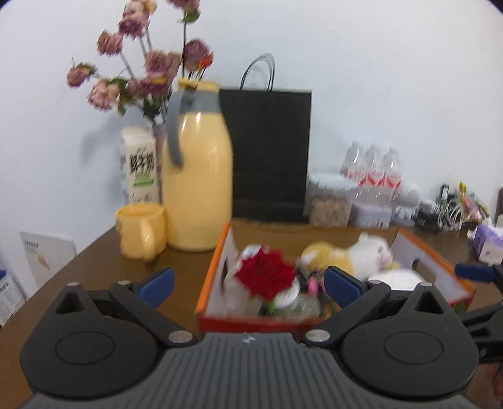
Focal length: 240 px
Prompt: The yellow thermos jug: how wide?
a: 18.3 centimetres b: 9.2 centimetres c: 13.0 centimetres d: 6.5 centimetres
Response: c

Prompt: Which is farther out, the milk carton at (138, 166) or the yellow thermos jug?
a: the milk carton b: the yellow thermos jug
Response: a

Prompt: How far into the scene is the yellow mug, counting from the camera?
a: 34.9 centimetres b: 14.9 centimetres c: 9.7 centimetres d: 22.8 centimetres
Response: a

